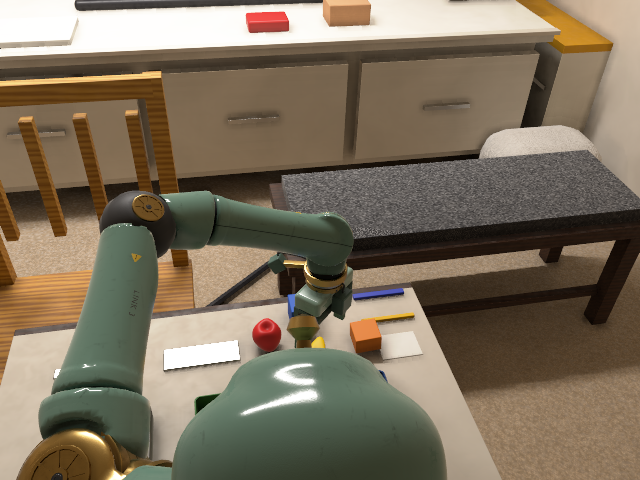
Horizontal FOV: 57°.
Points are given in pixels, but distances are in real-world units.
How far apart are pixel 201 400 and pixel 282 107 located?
5.794 feet

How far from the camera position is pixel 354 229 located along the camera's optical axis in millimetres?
1790

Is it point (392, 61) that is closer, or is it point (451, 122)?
point (392, 61)

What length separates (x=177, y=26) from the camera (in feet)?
8.065

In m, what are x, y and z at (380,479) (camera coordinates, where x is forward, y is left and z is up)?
(0.317, -0.033, -0.129)

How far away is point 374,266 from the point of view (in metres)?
1.800

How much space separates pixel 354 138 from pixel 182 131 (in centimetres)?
78.5

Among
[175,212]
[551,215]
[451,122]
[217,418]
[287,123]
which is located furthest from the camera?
[451,122]

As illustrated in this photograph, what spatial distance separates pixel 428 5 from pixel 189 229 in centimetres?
239.5

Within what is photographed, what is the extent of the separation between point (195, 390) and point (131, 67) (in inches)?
67.73

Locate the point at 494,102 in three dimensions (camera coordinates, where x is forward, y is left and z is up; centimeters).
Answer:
(274.3, -81.2, 64.0)

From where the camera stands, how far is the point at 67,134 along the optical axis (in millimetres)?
2427

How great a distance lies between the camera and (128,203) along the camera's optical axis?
0.707 m

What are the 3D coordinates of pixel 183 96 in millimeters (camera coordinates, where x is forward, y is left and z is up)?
(2425, 562, 590)

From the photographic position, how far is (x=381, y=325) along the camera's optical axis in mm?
1173

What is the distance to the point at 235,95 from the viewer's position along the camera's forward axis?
8.095 feet

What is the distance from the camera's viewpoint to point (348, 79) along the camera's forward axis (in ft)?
8.479

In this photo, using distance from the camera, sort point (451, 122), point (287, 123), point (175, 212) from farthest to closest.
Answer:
point (451, 122), point (287, 123), point (175, 212)

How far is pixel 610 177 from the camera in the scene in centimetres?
206.5

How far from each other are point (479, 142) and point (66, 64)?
1.861 metres

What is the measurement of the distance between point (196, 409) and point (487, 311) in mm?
1561

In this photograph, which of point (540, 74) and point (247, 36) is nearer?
point (247, 36)

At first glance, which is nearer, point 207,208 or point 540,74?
point 207,208
